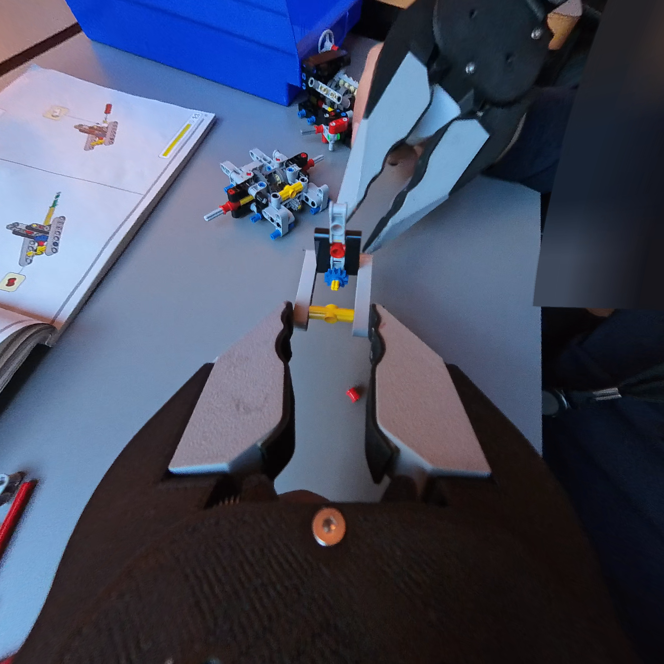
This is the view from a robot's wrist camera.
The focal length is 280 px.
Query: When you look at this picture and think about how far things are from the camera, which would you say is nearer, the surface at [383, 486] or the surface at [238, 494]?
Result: the surface at [238, 494]
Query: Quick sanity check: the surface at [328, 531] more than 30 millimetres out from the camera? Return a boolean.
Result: true
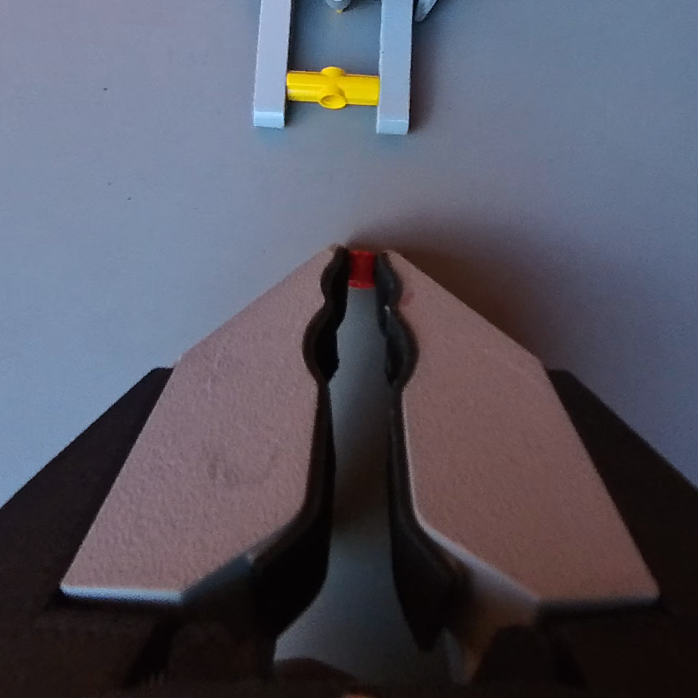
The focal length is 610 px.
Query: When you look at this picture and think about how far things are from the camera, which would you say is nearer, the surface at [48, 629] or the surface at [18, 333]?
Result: the surface at [48, 629]
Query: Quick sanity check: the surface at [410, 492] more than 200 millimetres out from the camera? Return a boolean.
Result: false
